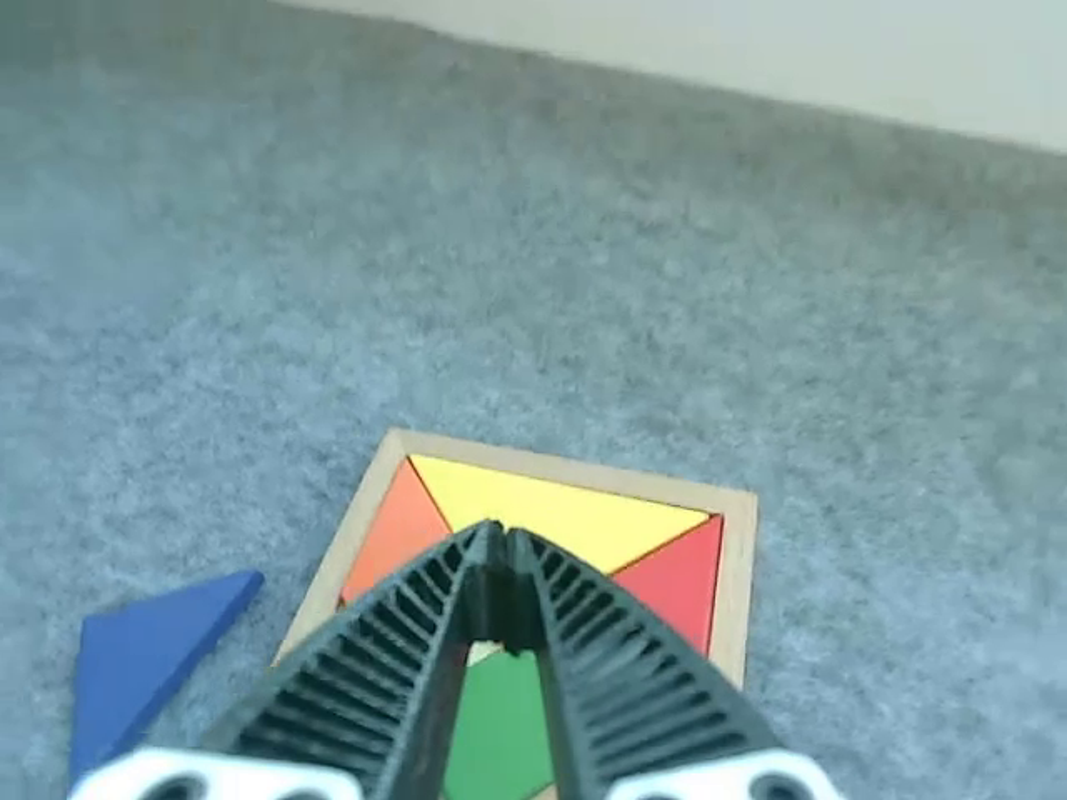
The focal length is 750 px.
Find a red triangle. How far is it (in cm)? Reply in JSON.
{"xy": [672, 579], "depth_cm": 21.3}
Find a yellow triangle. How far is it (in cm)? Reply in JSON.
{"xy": [609, 529], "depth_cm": 22.4}
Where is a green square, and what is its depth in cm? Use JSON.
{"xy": [497, 759], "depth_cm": 18.2}
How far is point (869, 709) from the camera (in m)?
0.20
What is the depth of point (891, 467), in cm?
24.8
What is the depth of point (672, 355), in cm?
28.2
